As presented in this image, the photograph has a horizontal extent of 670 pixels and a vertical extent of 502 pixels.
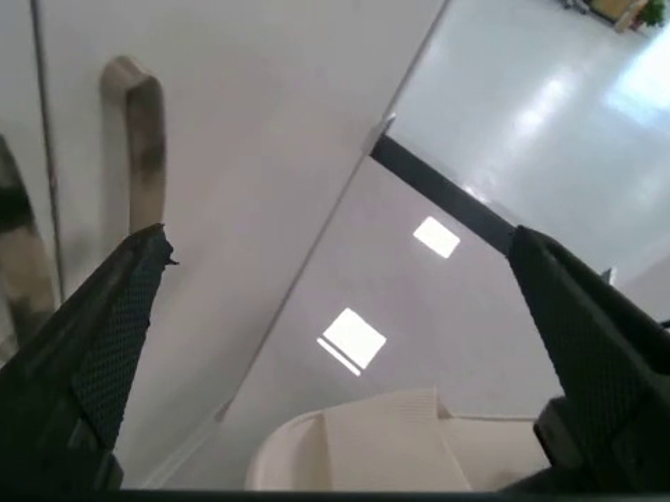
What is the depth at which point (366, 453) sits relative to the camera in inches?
10.08

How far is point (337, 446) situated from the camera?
0.26 m

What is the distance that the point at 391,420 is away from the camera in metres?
0.27

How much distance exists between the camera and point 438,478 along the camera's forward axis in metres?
0.25
